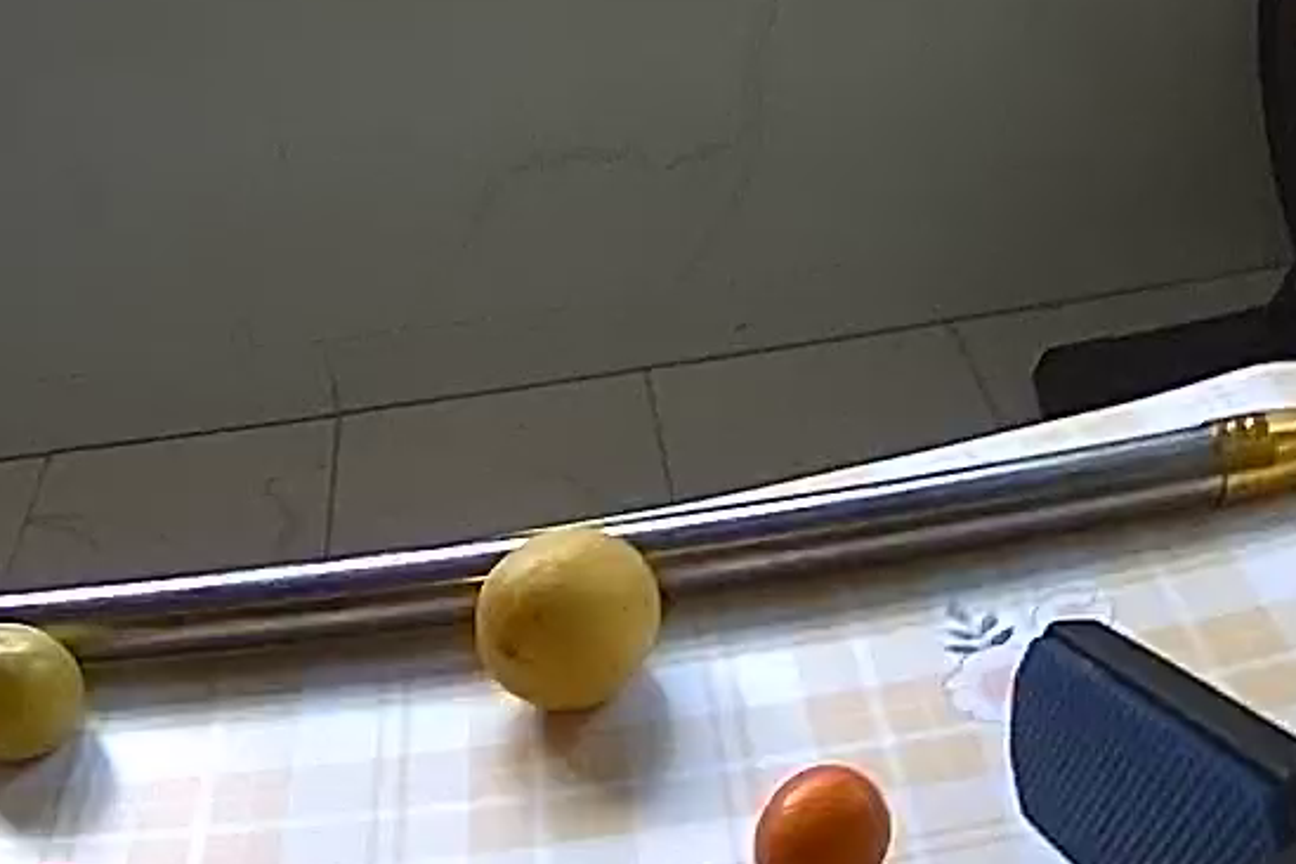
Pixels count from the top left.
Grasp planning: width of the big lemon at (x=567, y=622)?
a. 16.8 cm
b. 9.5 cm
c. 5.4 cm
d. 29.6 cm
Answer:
c.
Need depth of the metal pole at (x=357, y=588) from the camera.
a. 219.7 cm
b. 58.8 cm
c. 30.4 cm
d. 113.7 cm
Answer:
b.
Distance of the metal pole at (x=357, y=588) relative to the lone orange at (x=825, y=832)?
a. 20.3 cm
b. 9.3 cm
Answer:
a.
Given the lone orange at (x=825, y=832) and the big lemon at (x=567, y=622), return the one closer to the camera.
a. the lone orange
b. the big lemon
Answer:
a.
